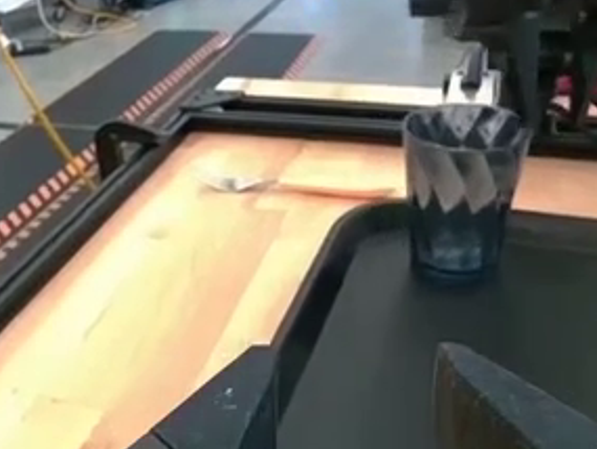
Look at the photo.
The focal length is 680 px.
How far do you reckon the spot at (413,63) is from the spot at (158,248) in meters? Number only. Answer: 3.25
In the actual world, the spot at (264,68) is how far from the spot at pixel (340,191) in meters? Number only. Answer: 3.13
I want to know how far the spot at (589,181) is from the camera. Use meters. Number only. Answer: 0.65
How do the spot at pixel (340,191) and the spot at (413,63) compare, which is closer to the camera? Answer: spot at pixel (340,191)
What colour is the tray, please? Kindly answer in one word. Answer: Black
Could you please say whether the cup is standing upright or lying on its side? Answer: The cup is standing upright.
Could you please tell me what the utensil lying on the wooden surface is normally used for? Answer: It is normally used for eating food.
